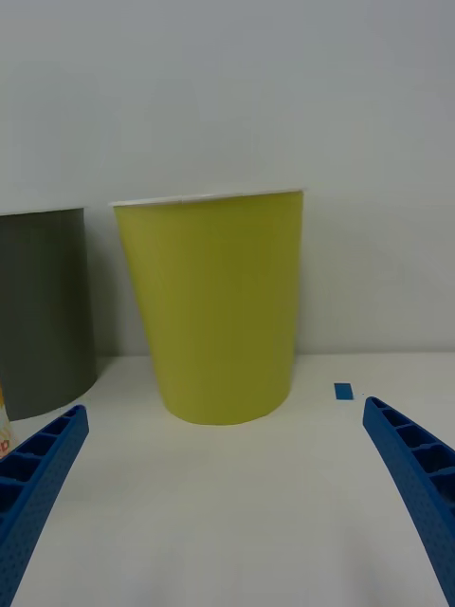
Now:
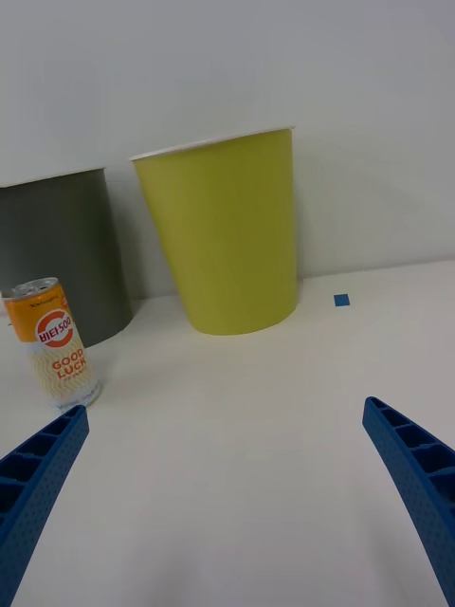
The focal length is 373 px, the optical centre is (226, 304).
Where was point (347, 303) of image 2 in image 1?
[350, 395]
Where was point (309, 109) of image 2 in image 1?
[322, 171]
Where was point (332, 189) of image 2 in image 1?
[339, 259]
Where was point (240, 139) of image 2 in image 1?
[244, 198]
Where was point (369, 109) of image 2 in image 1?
[387, 178]
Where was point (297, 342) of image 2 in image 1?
[290, 447]
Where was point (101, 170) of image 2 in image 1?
[80, 210]
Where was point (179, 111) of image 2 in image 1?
[178, 156]
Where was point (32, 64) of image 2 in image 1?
[20, 88]
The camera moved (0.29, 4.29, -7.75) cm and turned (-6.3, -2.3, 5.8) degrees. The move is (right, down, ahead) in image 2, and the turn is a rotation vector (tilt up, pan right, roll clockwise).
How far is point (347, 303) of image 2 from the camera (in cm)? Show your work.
In image 1: (350, 395)
Lens distortion: small
Corrected for the turn = (350, 395) rotated by (6.3, 2.3, -5.8) degrees = (371, 340)
Disparity in y = 340 - 303 = 37 px
Pixels from centre = 340 - 304 = 36 px
Depth = (focal length * move down - pixels from centre * move ahead) / disparity = (373 * 4.29 - 36 * (-7.75)) / 37 = (1600.17 - (-279)) / 37 = 1879.17 / 37 = 50.8 cm
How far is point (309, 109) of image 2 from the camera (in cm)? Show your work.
In image 1: (322, 171)
Lens distortion: small
Corrected for the turn = (322, 171) rotated by (6.3, 2.3, -5.8) degrees = (326, 110)
Disparity in x = 326 - 309 = 17 px
Pixels from centre = 326 - 226 = 100 px
Depth = (focal length * move right - pixels from centre * move ahead) / disparity = (373 * 0.29 - 100 * (-7.75)) / 17 = (108.17 - (-775)) / 17 = 883.17 / 17 = 52.0 cm
